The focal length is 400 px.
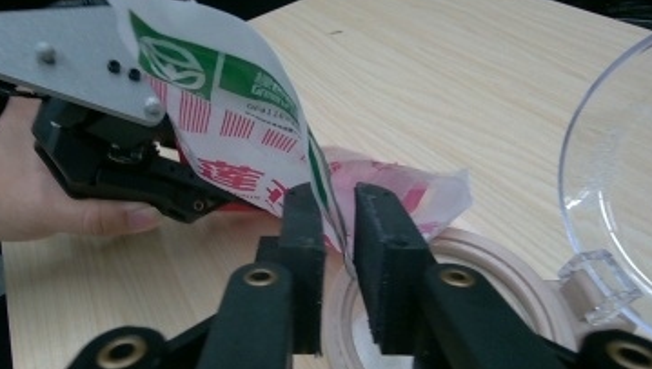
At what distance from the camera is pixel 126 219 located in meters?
0.187

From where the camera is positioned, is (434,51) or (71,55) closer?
(71,55)

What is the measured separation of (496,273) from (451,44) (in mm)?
331

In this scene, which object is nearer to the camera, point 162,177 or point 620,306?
point 620,306

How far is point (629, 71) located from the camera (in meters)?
0.113

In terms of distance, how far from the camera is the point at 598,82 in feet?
0.387

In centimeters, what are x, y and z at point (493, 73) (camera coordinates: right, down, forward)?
(15.5, -10.3, 37.8)

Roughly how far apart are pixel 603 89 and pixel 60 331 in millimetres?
299

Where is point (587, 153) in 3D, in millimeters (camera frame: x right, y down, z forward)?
(82, -10, 129)

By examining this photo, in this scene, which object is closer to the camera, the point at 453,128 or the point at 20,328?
the point at 20,328

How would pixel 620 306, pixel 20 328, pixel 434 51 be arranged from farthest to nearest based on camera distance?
pixel 434 51 > pixel 20 328 > pixel 620 306

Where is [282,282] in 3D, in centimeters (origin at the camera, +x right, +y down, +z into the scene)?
(-0.8, 1.7, 6.9)

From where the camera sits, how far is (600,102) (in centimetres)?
12.1

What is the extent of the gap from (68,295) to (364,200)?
0.250m

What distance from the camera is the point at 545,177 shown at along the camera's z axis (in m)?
0.289

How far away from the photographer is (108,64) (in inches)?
5.07

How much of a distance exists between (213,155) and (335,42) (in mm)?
341

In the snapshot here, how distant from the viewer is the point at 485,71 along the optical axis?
38.2cm

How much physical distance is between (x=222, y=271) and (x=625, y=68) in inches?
8.94

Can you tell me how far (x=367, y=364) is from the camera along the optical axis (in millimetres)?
133

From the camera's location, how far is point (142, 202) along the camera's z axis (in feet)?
0.616

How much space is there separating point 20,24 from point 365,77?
1.021 feet

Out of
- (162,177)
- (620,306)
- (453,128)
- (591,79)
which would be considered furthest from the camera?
(591,79)
